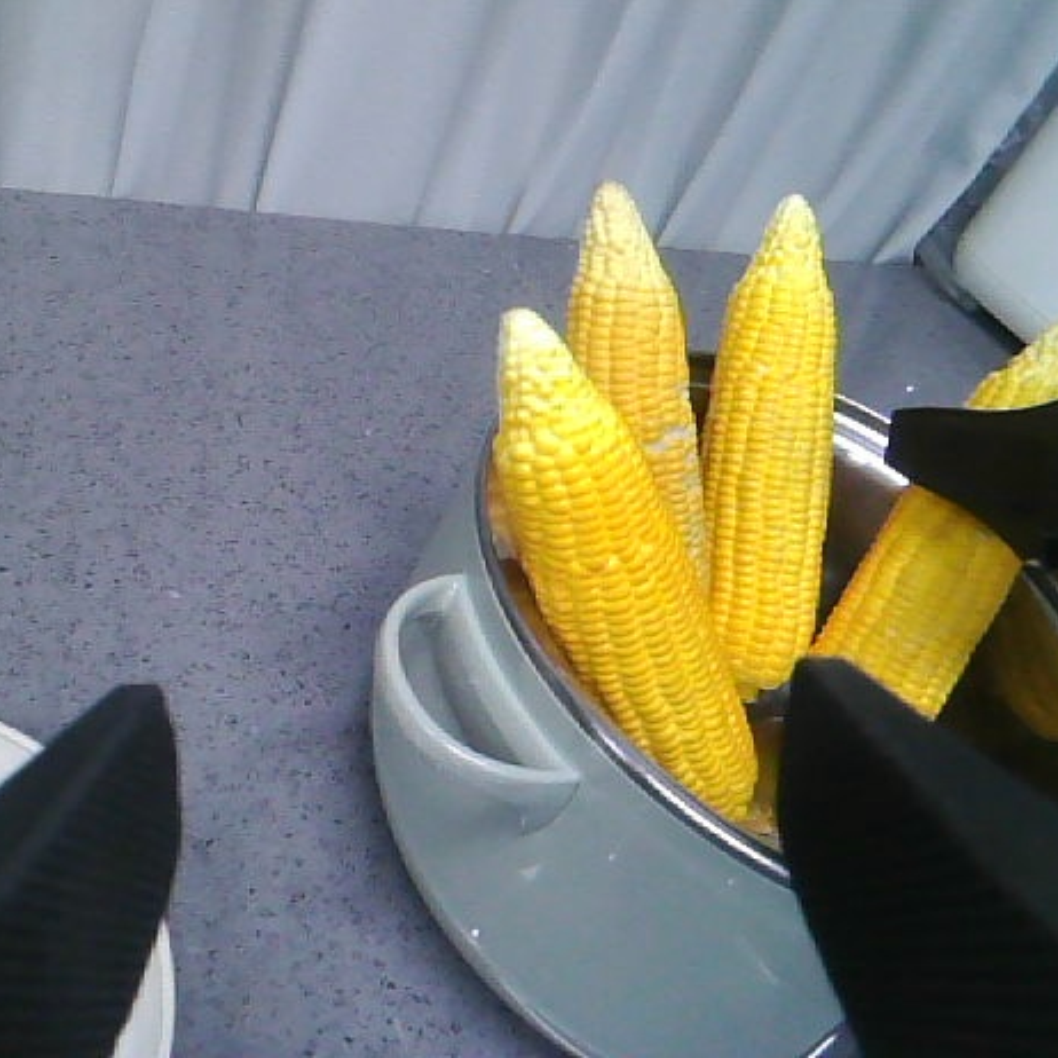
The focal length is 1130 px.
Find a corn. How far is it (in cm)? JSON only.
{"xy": [598, 541], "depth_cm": 30.7}
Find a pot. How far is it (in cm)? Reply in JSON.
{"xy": [633, 921], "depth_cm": 30.2}
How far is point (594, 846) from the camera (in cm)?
30.1
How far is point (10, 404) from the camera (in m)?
0.505
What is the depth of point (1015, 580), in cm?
42.9
